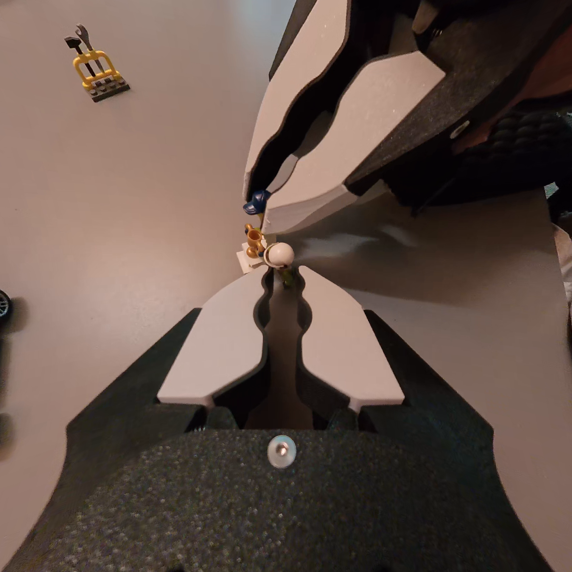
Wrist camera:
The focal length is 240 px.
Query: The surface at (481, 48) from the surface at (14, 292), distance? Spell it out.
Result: two hundred forty-one millimetres
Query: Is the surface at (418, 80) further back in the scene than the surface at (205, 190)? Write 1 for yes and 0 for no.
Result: 0
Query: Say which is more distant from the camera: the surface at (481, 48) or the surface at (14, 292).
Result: the surface at (14, 292)
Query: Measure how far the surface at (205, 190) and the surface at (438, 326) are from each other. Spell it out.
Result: one hundred ninety millimetres
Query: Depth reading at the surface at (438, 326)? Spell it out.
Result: one hundred fifty-eight millimetres
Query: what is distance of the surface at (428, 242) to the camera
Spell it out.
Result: one hundred seventy-nine millimetres
